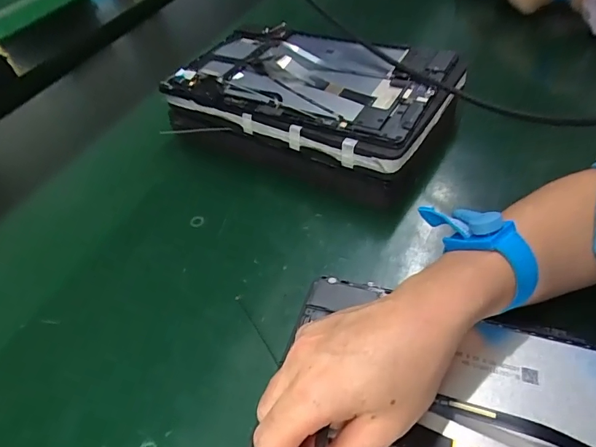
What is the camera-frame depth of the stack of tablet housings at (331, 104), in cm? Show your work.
Edges: (159, 85), (451, 133)
Actual size across the view ≈ 28.3 cm
Size in the image = √((451 - 159)² + (133 - 85)²) = 296 px
Focal length ≈ 420 px
Depth = focal length × actual size / size in the image = 420 × 28.3 / 296 = 40.2 cm
